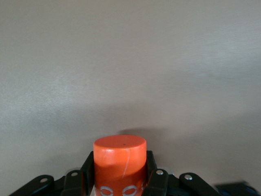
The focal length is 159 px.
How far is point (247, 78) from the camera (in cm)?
15.4
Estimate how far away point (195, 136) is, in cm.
16.3
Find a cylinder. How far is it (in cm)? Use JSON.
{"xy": [120, 157], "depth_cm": 11.7}
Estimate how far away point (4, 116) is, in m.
0.18
